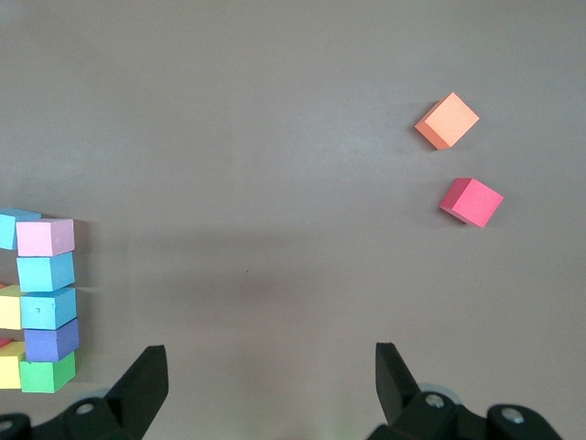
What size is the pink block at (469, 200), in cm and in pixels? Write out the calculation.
True span ≈ 7.7 cm
Edge pixels: (450, 188), (491, 214)
Span in pixels = √((491 - 450)² + (214 - 188)²) = 49 px
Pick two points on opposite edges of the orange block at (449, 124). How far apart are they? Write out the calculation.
True span ≈ 6.5 cm
Edge pixels: (432, 107), (461, 136)
Span in pixels = √((461 - 432)² + (136 - 107)²) = 41 px
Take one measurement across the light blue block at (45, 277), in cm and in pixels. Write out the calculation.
True span ≈ 6.0 cm
Edge pixels: (44, 257), (47, 291)
Span in pixels = √((47 - 44)² + (291 - 257)²) = 34 px
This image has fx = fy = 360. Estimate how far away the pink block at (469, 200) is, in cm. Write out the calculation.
Depth = focal length · true span / span in pixels = 360 · 7.7 / 49 = 56.6 cm
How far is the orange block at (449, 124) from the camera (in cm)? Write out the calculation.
Depth = focal length · true span / span in pixels = 360 · 6.5 / 41 = 57.1 cm
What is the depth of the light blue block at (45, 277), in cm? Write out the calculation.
Depth = focal length · true span / span in pixels = 360 · 6.0 / 34 = 63.5 cm
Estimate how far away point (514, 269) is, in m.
0.633
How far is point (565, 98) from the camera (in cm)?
59.4
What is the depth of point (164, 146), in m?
0.636
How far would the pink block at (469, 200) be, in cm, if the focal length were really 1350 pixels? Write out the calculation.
Depth = focal length · true span / span in pixels = 1350 · 7.7 / 49 = 212.1 cm
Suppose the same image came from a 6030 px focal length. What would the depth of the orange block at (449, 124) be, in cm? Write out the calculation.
Depth = focal length · true span / span in pixels = 6030 · 6.5 / 41 = 956.0 cm
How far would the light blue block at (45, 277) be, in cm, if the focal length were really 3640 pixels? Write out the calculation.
Depth = focal length · true span / span in pixels = 3640 · 6.0 / 34 = 642.4 cm
